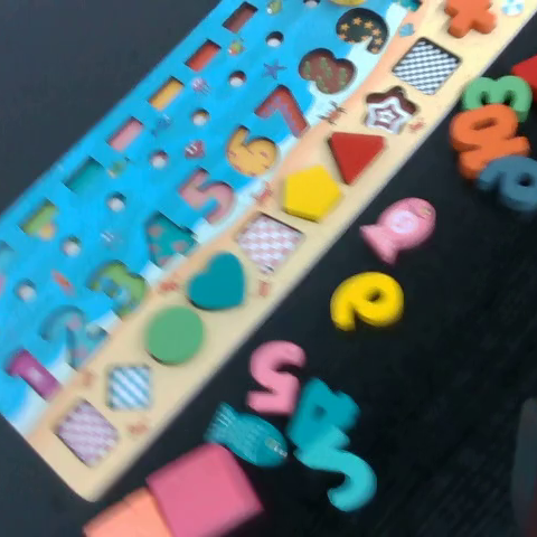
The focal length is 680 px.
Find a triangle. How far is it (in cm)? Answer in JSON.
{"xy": [355, 153], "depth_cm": 40.9}
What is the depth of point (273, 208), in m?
0.408
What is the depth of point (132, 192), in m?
0.454
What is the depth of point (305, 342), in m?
0.381
